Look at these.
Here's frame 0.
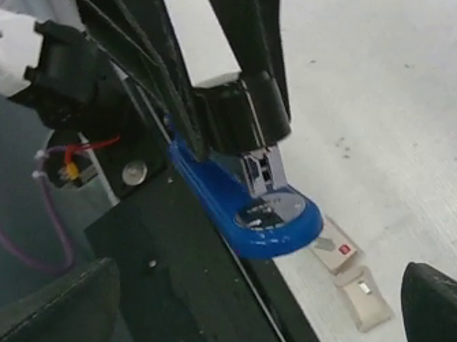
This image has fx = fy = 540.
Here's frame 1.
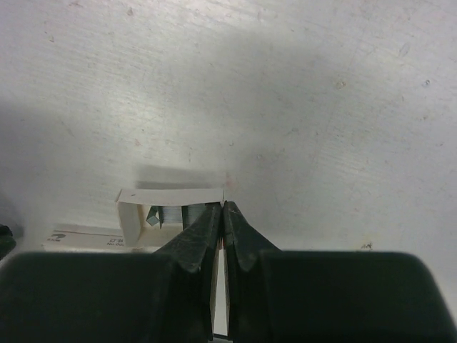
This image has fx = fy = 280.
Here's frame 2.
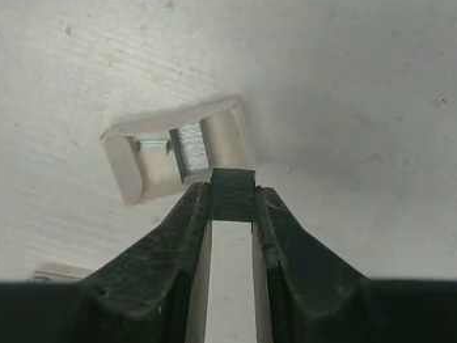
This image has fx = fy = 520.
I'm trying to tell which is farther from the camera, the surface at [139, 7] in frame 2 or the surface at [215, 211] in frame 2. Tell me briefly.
Probably the surface at [139, 7] in frame 2.

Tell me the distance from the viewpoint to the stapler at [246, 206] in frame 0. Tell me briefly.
20.8 centimeters, roughly.

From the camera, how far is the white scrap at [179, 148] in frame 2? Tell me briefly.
That's 20.4 centimeters.

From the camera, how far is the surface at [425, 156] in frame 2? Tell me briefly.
About 19.7 centimeters from the camera.

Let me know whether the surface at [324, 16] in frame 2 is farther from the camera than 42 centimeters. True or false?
False

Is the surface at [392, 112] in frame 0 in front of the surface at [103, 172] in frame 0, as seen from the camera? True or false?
True

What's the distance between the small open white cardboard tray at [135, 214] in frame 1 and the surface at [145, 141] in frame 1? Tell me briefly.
Somewhere around 4.0 centimeters.

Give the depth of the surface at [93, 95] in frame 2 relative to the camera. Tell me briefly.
Around 19.9 centimeters.

